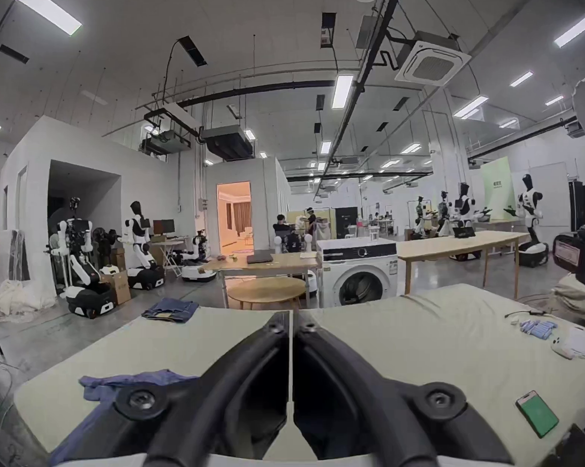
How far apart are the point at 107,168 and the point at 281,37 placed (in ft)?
15.431

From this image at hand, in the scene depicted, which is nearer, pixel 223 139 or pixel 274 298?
pixel 274 298

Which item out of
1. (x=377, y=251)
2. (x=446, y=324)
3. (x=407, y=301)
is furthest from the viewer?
(x=377, y=251)

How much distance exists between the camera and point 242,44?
339.7 centimetres

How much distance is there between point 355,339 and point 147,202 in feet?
18.260

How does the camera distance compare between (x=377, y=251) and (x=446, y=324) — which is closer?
(x=446, y=324)

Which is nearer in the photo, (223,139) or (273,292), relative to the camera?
(273,292)

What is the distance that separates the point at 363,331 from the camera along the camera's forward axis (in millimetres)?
819

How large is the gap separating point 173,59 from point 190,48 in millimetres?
582

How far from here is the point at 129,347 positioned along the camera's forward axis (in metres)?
0.620

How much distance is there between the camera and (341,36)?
3250 millimetres

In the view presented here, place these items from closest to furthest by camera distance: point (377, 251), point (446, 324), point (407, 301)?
point (446, 324) → point (407, 301) → point (377, 251)

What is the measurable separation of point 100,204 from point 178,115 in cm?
283.8

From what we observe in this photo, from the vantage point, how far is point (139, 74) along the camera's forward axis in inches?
135.72

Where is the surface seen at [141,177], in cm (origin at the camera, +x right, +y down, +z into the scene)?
(-377.4, -134.8, 434.9)

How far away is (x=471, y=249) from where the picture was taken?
4.694 feet

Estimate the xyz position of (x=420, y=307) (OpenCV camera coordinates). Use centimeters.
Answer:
(64.6, 38.5, 92.1)

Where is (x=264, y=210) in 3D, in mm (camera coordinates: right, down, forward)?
(-832, -700, 6336)

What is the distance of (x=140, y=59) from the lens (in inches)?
115.57

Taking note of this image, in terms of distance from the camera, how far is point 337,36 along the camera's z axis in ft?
10.731

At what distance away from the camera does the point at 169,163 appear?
5.521 metres

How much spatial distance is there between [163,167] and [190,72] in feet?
9.167

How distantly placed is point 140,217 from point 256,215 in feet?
11.937
